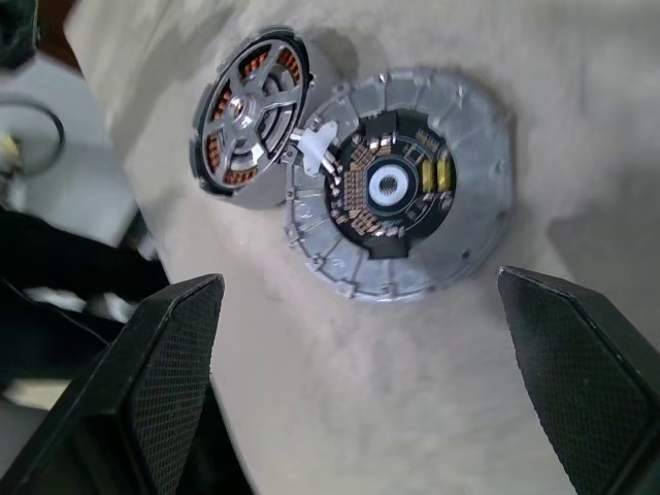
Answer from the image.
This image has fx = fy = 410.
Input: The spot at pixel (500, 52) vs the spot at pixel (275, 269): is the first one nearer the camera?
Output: yes
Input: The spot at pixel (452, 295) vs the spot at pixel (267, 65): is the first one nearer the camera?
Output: yes
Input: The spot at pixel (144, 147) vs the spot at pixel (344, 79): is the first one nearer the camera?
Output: no
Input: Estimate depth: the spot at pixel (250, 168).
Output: about 8.4 inches
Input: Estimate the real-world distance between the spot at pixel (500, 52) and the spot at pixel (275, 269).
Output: about 5.9 inches
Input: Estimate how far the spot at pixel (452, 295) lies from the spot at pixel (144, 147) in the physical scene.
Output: about 11.6 inches
